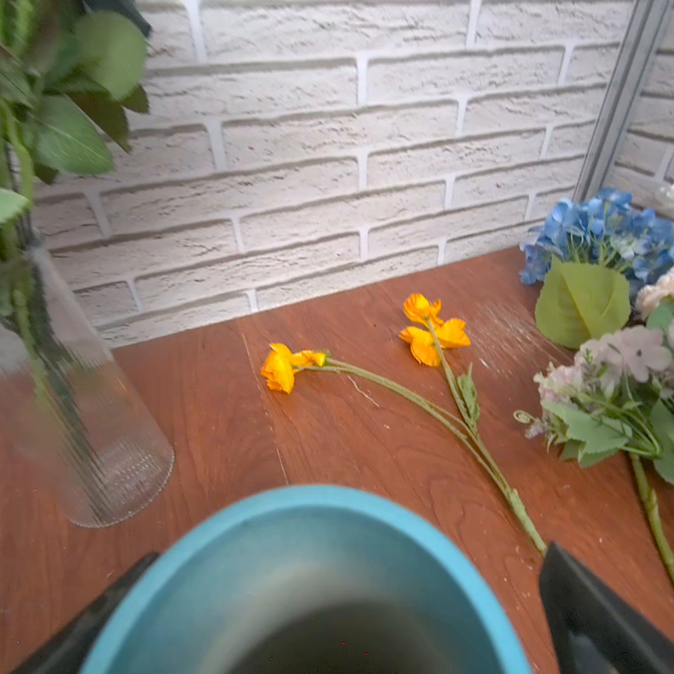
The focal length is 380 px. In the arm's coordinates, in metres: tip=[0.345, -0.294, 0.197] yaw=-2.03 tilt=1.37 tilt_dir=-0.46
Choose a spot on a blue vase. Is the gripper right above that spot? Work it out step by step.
Blue vase: pixel (305, 507)
Where the gripper would land: (357, 562)
Error right in the picture ≈ -0.010 m
Error up in the picture ≈ 0.000 m
Picture right, in the arm's axes = (cos(yaw), sin(yaw)) = (cos(-2.03), sin(-2.03)) = (-0.443, -0.896)
Picture up, in the arm's axes = (-sin(yaw), cos(yaw)) = (0.896, -0.443)
Move = error right × picture right + error up × picture up = -0.010 × (-0.443, -0.896) + 0.000 × (0.896, -0.443) = (0.004, 0.009) m
Target = tip + move = (0.345, -0.294) + (0.004, 0.009) = (0.349, -0.285) m
Length of the move = √(0.004² + 0.009²) = 0.010 m
Lined up (within 0.02 m)? 0.010 < 0.02, so yes
